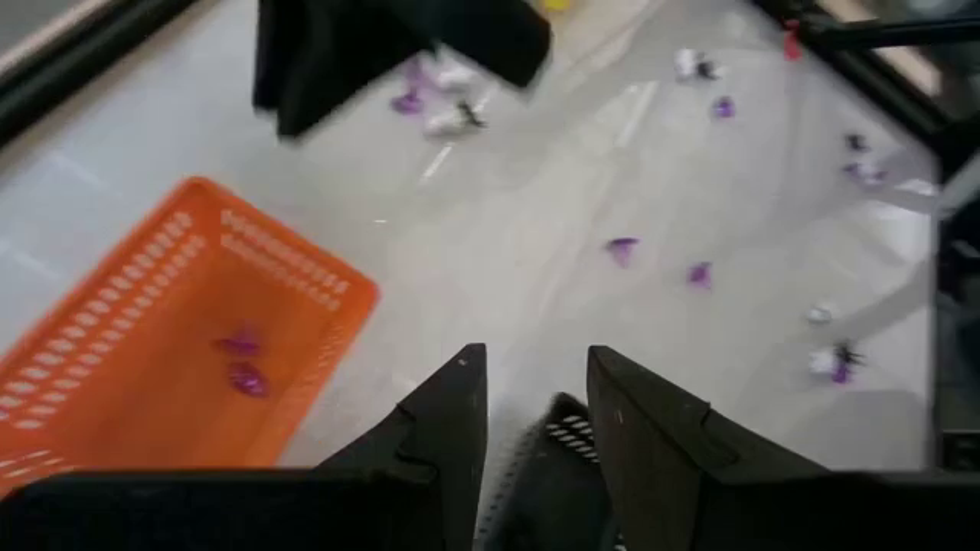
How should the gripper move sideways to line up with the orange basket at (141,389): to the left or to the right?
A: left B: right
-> A
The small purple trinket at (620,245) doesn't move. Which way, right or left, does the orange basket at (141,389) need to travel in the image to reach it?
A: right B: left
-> A
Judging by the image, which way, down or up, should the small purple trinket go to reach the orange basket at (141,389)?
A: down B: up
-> A
